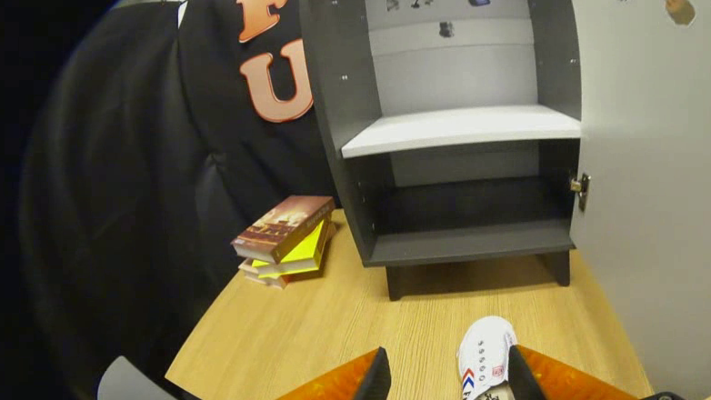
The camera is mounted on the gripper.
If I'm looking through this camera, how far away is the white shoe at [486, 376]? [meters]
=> Roughly 0.255 metres from the viewpoint.
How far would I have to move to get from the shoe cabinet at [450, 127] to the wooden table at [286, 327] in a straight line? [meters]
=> It comes to 0.495 metres.
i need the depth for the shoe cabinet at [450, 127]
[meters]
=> It's about 0.394 metres away.
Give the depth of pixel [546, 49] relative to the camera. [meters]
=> Looks like 0.382 metres.
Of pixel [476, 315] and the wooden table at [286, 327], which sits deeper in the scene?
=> Looks like the wooden table at [286, 327].
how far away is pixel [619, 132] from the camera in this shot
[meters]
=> 0.205 metres from the camera.
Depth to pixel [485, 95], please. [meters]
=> Estimated at 0.536 metres.
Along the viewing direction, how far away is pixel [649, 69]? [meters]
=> It's about 0.130 metres away.
